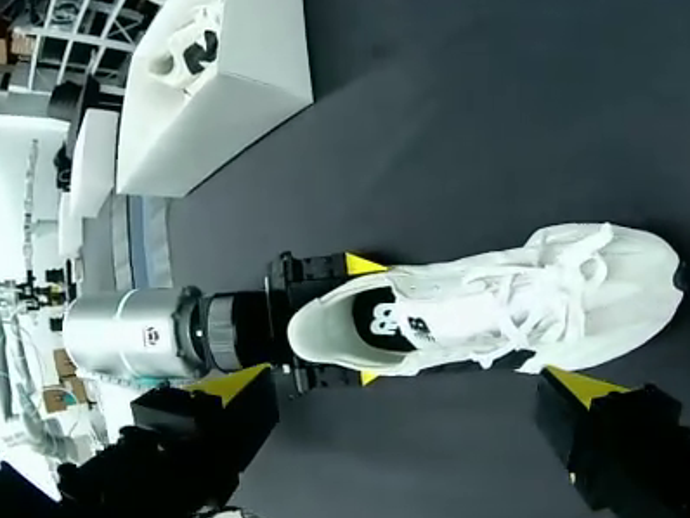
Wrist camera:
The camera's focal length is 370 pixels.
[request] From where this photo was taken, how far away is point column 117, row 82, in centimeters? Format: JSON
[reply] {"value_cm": 348.8}
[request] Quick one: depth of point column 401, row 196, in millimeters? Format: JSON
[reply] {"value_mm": 342}
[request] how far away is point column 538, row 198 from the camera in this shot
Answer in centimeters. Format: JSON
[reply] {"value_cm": 25.8}
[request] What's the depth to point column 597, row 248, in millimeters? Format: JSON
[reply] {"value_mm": 162}
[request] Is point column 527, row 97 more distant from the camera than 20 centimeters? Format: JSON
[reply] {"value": true}
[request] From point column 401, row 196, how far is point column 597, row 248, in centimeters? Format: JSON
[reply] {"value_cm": 20.5}
